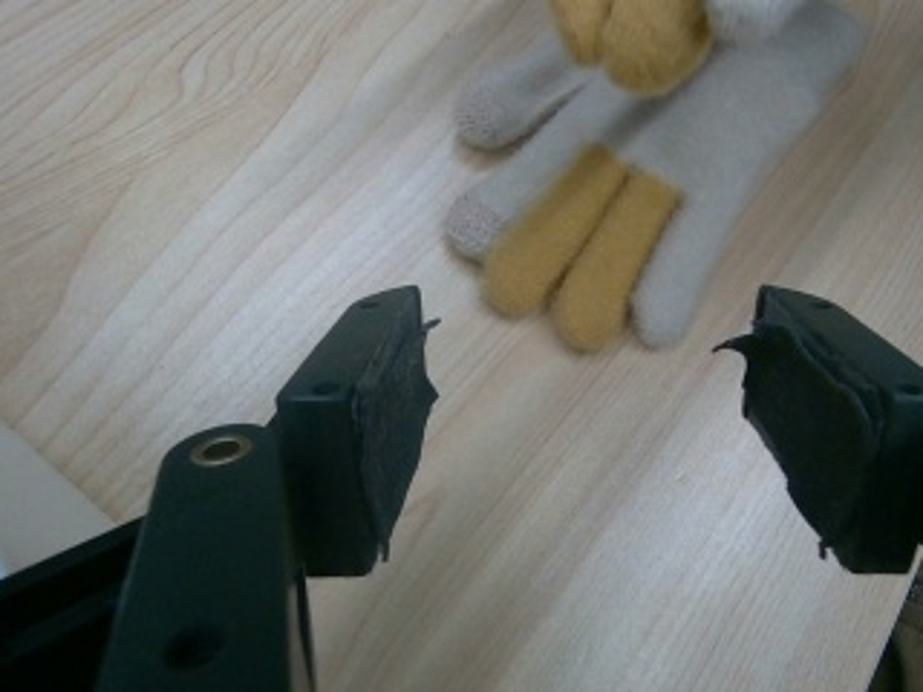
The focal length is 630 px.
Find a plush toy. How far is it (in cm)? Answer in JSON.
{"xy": [595, 223], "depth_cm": 20.2}
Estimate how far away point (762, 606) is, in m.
0.17
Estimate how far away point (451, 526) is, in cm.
16.8
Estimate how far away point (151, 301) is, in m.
0.18
